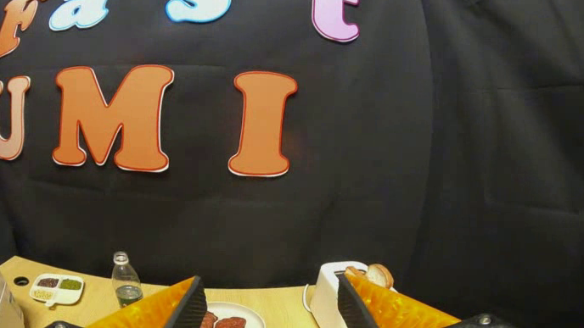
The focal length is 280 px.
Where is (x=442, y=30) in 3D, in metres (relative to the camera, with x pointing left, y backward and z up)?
(-0.591, -0.797, 0.565)

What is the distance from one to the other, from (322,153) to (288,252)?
345mm

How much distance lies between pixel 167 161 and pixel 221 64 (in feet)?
1.061

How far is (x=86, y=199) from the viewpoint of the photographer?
0.591m

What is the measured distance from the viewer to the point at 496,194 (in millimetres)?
635

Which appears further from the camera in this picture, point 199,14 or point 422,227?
point 422,227

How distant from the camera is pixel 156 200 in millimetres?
651

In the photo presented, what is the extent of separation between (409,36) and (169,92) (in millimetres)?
835

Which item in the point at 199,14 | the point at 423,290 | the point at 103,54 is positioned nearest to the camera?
the point at 103,54

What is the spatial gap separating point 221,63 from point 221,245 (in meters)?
0.567

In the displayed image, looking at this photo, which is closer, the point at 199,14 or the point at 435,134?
the point at 199,14

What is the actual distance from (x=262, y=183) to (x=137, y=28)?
61.1 centimetres

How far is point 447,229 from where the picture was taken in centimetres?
76.6

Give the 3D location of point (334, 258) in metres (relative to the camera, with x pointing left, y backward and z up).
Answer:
(-0.140, -0.821, -0.344)

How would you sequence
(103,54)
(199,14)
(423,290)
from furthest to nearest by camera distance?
(423,290) > (199,14) > (103,54)

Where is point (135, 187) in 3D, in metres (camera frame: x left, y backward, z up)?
(0.413, -0.630, -0.074)

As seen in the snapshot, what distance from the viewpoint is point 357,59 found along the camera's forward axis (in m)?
0.762

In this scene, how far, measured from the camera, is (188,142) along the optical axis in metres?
0.658

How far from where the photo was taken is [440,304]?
70.7 cm

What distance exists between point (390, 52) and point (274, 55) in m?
0.401

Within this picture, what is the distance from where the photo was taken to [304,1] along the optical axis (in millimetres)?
693

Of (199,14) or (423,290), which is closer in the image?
(199,14)

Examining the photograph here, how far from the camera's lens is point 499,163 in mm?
637
